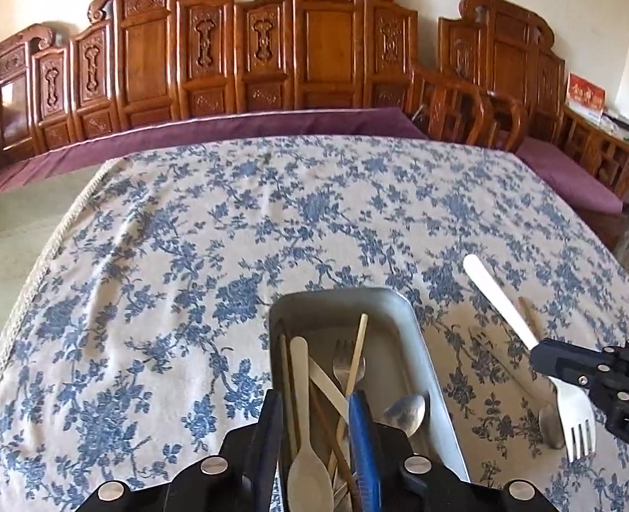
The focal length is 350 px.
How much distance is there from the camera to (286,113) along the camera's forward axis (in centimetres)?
119.6

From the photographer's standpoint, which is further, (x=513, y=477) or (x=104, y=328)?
(x=104, y=328)

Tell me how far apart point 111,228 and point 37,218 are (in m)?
0.23

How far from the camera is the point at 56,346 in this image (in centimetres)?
29.5

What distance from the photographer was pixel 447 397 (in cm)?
27.3

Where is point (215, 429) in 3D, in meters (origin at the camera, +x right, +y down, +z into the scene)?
(-0.081, 0.136, 0.243)

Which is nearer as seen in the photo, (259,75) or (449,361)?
(449,361)

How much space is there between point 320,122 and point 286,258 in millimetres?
845

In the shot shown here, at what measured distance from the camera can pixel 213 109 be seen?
1.22 m

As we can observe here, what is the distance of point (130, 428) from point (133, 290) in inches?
6.74

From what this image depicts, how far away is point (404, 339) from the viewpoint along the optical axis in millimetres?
296

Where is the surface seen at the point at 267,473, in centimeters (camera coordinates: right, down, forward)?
(-1.2, 5.1, 7.0)

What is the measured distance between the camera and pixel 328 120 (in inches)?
44.66

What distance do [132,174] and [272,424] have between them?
650mm

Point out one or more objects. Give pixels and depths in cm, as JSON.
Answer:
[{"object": "metal tray", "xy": [415, 337], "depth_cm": 27.0}, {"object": "fork", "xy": [342, 369], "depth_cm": 27.2}, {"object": "metal spoon", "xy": [406, 413], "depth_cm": 23.2}, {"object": "white spoon", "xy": [309, 480], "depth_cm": 20.5}]

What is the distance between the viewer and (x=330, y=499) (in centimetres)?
19.3

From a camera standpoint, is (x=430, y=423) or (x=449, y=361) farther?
(x=449, y=361)

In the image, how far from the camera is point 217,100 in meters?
1.21
